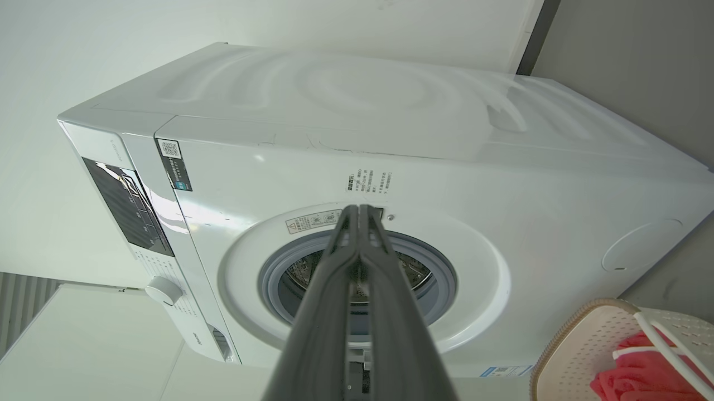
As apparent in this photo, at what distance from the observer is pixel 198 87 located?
15.21 inches

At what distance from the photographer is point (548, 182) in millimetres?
307

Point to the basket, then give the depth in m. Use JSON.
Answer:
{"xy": [580, 340], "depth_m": 0.432}

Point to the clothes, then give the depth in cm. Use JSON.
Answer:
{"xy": [642, 372], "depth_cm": 35.0}

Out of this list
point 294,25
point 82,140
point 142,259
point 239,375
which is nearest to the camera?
point 82,140

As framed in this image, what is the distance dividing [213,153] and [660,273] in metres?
0.67

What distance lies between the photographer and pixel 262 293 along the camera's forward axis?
47.9 centimetres

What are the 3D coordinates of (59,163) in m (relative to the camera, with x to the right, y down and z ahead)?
(-1.070, -0.120, 0.960)

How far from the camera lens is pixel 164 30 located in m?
0.72

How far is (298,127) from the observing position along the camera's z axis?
31.6 centimetres

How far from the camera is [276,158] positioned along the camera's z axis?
0.29 m

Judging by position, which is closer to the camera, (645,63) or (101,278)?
(645,63)

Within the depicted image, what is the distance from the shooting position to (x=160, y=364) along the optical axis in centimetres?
110.7

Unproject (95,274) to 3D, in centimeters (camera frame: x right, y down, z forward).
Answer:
(-129.7, 39.3, 133.8)

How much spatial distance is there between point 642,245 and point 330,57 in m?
0.65

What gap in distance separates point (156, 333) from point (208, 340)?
91.9 cm

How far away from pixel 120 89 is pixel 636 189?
65.4 cm

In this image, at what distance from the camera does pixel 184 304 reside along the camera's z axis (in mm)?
487

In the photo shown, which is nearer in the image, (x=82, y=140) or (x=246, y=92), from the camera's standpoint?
(x=82, y=140)
